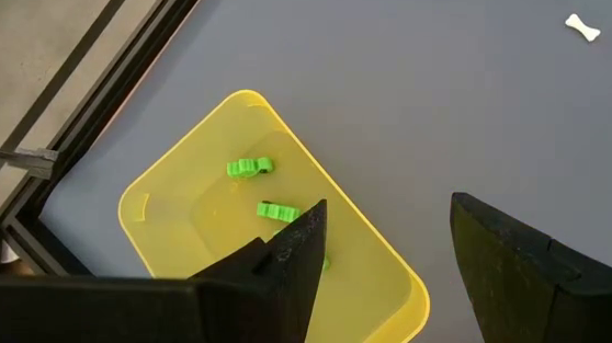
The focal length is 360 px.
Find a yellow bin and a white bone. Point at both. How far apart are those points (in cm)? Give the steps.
Yellow bin: pixel (202, 212), depth ≈ 29.5 cm
White bone: pixel (582, 29), depth ≈ 26.9 cm
Offset in the image plane ≈ 33.4 cm
Depth offset = 29.5 - 26.9 = 2.6 cm
Total distance = √(offset in the image plane² + depth offset²) = √(33.4² + 2.6²) = 33.5 cm
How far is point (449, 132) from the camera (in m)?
0.274
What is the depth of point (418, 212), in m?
0.266
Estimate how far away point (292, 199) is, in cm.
28.4
